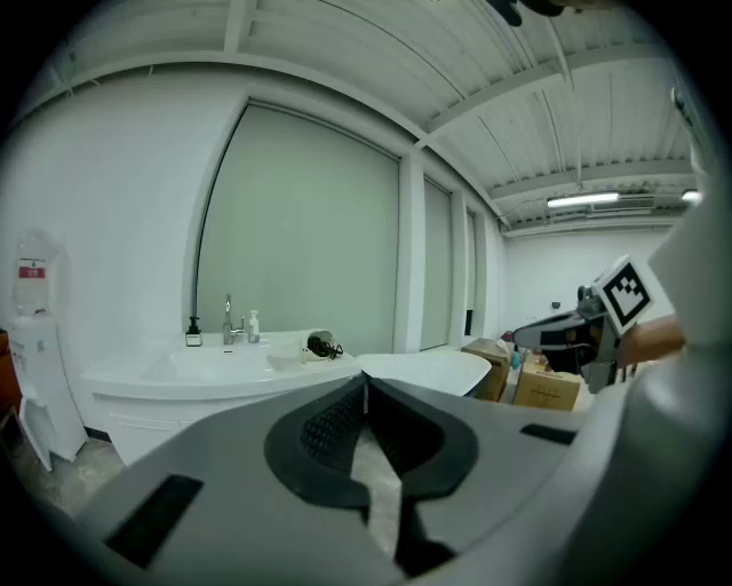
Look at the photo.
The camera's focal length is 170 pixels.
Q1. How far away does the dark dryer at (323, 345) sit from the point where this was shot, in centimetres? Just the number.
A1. 79

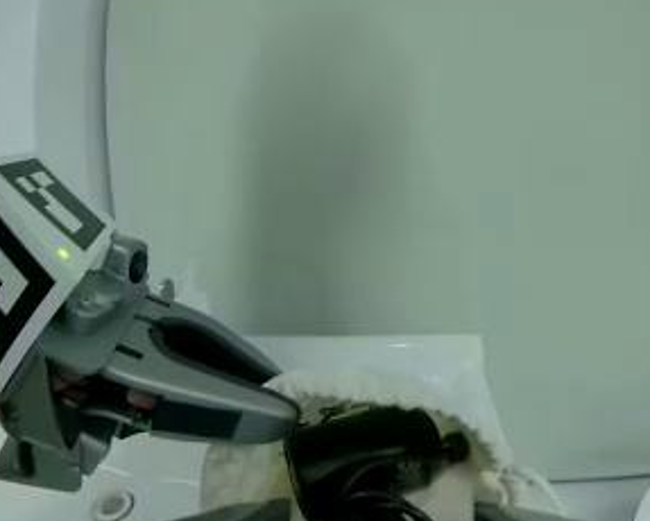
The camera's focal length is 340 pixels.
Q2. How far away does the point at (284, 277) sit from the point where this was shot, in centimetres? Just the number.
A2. 65

